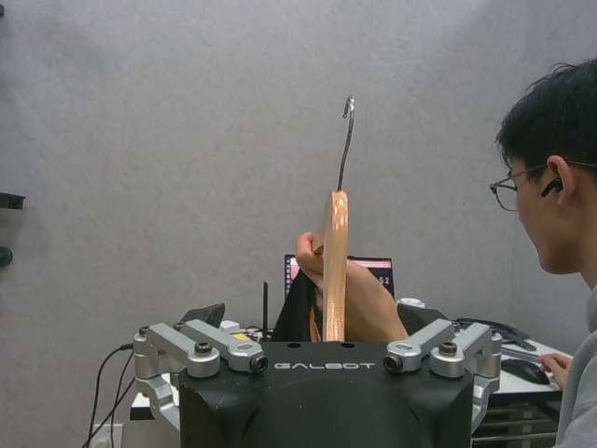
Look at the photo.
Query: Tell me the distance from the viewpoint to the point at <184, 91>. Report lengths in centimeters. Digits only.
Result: 111.5
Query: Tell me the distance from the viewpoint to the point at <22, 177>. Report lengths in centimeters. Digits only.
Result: 103.6
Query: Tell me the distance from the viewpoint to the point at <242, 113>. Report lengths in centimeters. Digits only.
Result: 114.8
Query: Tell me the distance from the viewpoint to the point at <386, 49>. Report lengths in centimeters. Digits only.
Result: 123.5
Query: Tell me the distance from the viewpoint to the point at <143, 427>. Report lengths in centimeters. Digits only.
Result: 107.3
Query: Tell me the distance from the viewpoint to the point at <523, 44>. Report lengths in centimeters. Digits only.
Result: 133.5
